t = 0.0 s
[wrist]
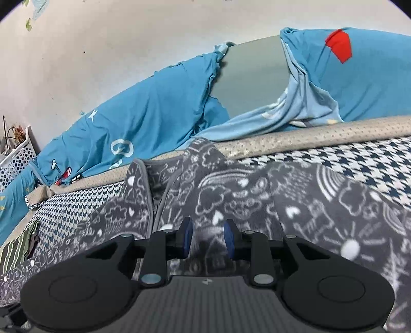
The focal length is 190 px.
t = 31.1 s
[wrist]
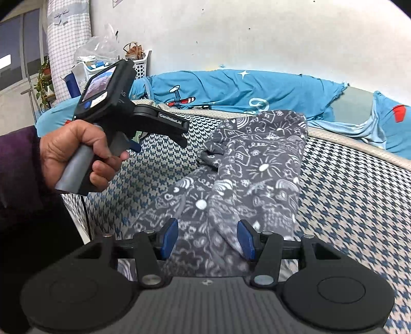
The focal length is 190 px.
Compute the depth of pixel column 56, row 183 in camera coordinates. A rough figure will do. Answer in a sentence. In this image, the depth of pixel column 56, row 183 is roughly 17cm.
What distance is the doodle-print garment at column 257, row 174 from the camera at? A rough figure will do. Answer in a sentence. The doodle-print garment at column 257, row 174 appears at a camera distance of 31cm.
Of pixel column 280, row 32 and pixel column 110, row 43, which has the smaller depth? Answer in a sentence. Of pixel column 110, row 43 and pixel column 280, row 32, the one nearer the lens is pixel column 280, row 32.
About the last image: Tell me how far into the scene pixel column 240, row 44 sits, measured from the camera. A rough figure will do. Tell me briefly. The depth of pixel column 240, row 44 is 61cm.
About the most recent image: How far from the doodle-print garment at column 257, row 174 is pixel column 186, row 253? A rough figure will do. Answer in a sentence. The real-world distance between pixel column 186, row 253 and the doodle-print garment at column 257, row 174 is approximately 17cm.
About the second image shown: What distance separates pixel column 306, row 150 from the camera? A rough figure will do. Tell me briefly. The camera depth at pixel column 306, row 150 is 42cm.
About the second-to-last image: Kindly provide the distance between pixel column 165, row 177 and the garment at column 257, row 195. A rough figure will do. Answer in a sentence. The real-world distance between pixel column 165, row 177 and the garment at column 257, row 195 is approximately 15cm.
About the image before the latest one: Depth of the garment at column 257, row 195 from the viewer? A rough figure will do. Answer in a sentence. The camera sees the garment at column 257, row 195 at a depth of 18cm.
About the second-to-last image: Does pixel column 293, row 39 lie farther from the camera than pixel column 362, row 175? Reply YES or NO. YES
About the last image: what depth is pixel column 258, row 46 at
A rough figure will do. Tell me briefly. Measured from the camera, pixel column 258, row 46 is 57cm away.
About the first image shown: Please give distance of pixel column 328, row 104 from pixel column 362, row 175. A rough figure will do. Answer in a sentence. The segment joining pixel column 328, row 104 and pixel column 362, row 175 has a length of 12cm.
